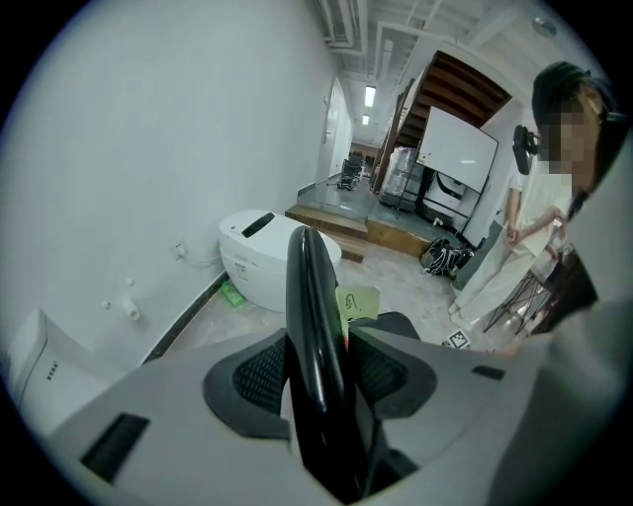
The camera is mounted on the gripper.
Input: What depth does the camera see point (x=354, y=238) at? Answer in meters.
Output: 1.73 m.
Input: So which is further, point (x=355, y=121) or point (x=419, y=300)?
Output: Point (x=355, y=121).
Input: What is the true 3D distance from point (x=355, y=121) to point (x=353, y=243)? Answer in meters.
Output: 6.00 m.
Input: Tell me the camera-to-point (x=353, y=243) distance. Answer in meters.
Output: 1.64 m.
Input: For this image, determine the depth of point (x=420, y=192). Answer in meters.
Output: 2.42 m.
